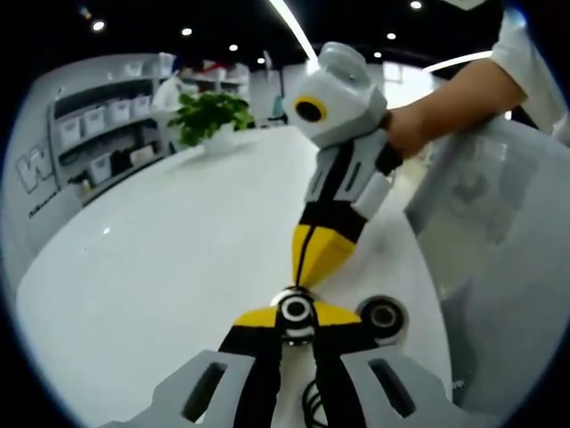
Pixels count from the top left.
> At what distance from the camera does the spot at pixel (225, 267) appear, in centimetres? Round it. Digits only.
19
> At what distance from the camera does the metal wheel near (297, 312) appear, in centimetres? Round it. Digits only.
12
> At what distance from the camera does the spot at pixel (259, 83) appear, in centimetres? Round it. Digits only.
394
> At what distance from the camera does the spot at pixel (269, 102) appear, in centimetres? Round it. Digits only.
416
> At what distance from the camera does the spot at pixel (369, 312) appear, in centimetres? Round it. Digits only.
11
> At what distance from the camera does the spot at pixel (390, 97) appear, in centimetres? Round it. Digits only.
355
